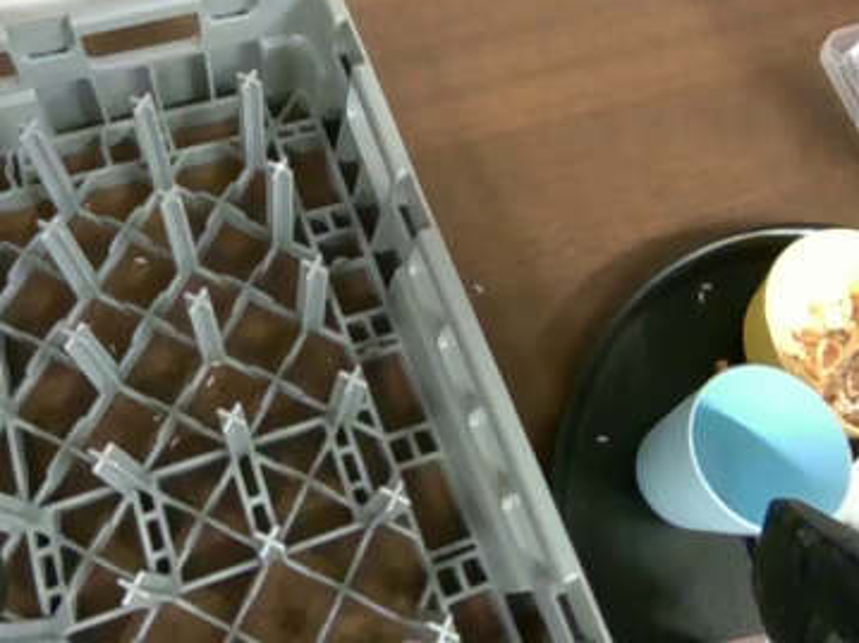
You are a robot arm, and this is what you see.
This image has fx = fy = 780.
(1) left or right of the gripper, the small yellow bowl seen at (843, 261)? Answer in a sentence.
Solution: The side of the gripper that the small yellow bowl seen at (843, 261) is on is the right.
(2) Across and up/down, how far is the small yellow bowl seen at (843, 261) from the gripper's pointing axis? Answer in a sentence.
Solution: The alignment correction needed for the small yellow bowl seen at (843, 261) in gripper coordinates is 26.6 cm to the right and 11.9 cm down.
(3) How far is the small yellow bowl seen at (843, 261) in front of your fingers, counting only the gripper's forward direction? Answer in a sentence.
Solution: Along where the gripper points, the separation between its tips and the small yellow bowl seen at (843, 261) is 33.4 cm.
